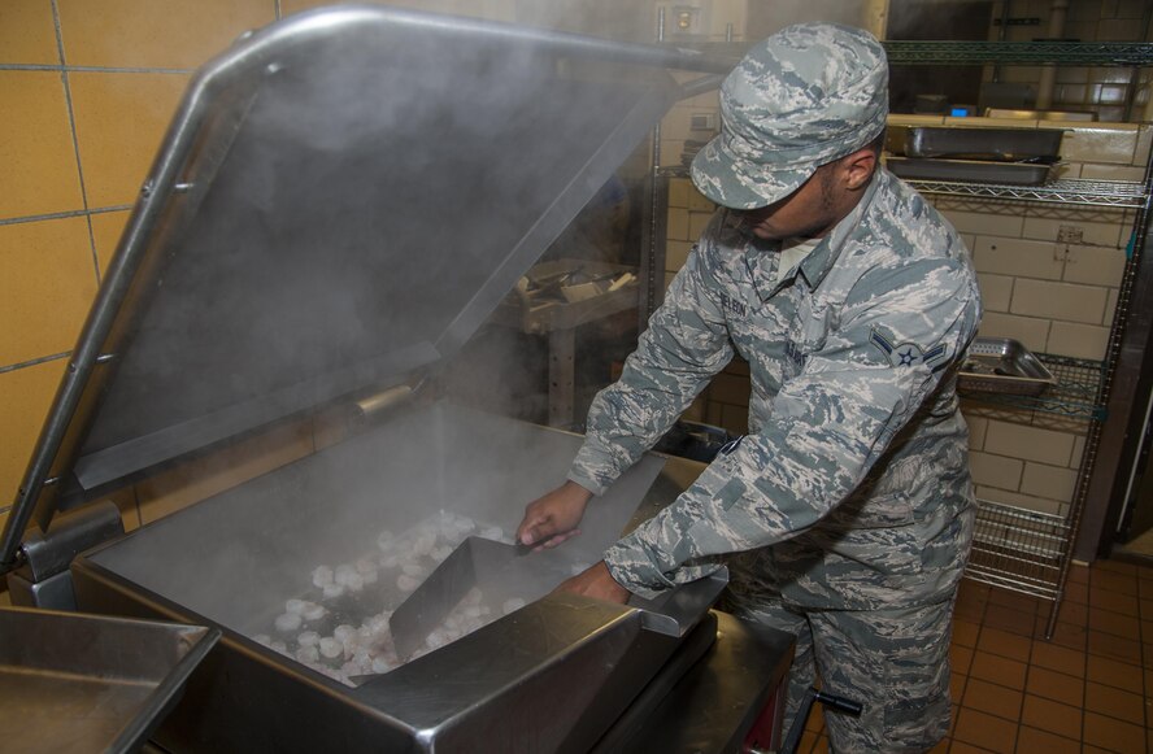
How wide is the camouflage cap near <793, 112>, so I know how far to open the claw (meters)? About 0.18 metres.
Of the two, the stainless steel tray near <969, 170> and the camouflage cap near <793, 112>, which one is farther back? The stainless steel tray.
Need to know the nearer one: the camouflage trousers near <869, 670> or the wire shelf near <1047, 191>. The camouflage trousers.
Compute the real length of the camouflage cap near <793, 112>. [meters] About 0.30 metres.
